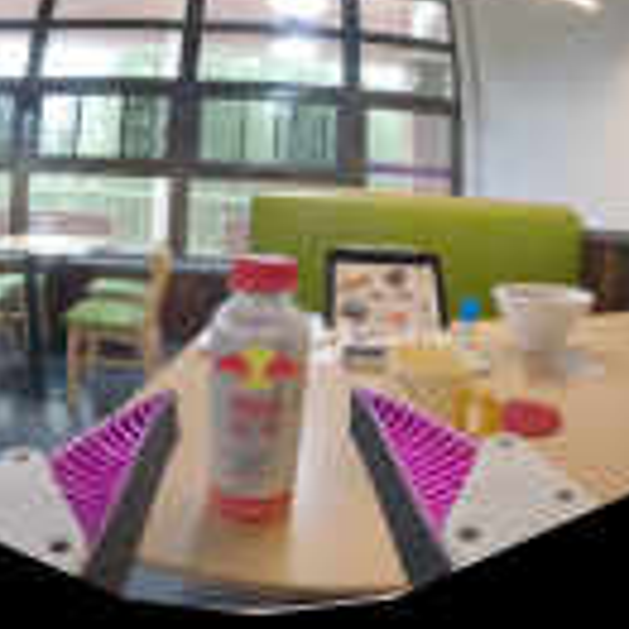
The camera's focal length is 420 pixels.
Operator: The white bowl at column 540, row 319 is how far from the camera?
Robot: 65 centimeters from the camera.
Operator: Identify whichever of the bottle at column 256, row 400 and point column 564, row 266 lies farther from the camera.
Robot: Point column 564, row 266 is farther.
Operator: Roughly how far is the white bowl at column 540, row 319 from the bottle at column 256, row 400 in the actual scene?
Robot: I get 58 centimeters.
